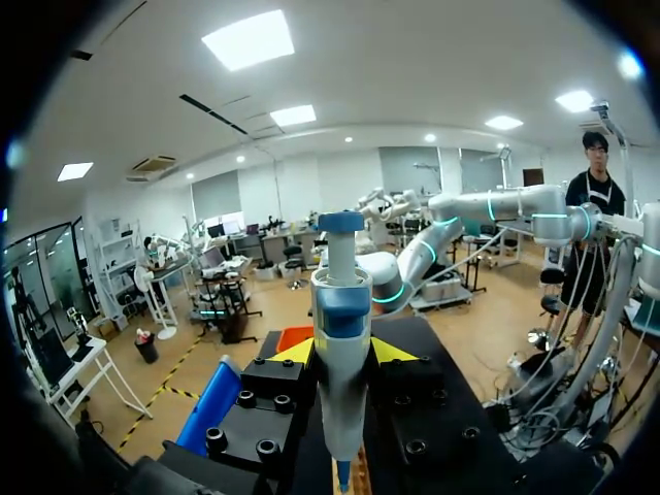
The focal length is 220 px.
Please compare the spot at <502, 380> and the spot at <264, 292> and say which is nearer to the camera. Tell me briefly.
The spot at <502, 380>.

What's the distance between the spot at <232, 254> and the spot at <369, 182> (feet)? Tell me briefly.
Best guess: 13.1 feet.

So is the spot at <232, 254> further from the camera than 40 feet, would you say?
no

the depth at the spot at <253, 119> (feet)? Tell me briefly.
It's roughly 8.0 feet from the lens.

